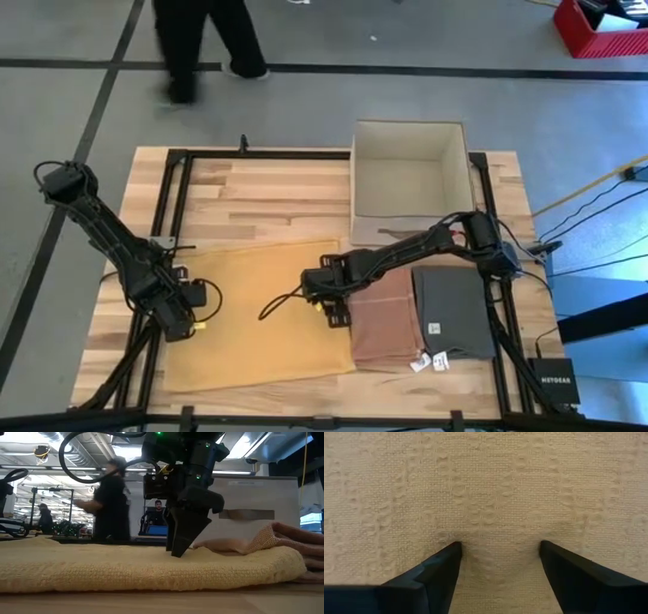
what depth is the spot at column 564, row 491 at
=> 10.1 cm.
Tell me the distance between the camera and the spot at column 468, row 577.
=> 10.7 cm.
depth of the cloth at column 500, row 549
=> 10.4 cm.
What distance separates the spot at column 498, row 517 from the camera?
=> 10.1 cm.
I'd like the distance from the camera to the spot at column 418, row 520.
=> 10.1 cm.
